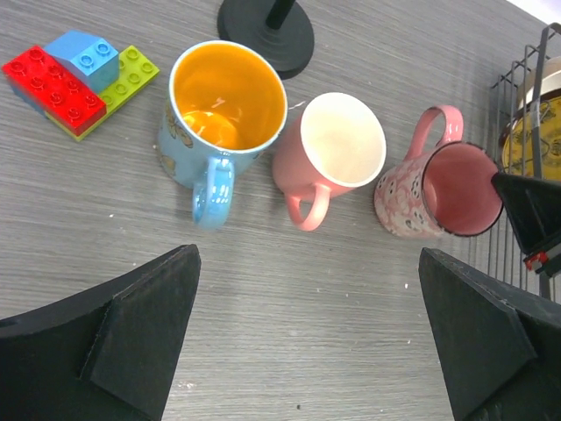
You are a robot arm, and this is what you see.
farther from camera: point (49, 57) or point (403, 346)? point (403, 346)
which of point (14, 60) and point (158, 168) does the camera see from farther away point (158, 168)
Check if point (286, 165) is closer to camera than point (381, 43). yes
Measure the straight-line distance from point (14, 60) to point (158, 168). 12.7 centimeters
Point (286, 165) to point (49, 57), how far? 20.1 centimeters
